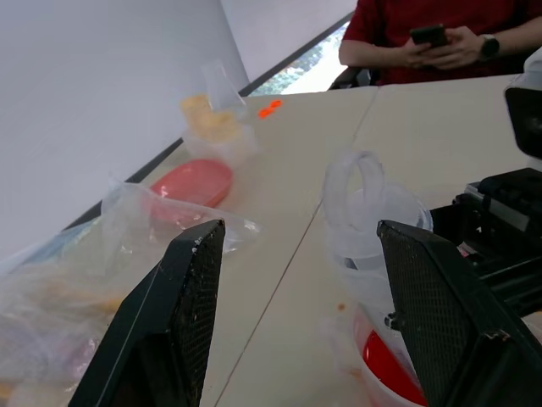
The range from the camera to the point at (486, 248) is 157 millimeters.
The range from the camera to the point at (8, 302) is 353 millimeters.
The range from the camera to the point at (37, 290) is 371 millimeters.
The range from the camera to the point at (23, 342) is 310 millimeters.
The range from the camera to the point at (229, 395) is 285 millimeters.
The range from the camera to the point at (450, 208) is 168 millimeters.
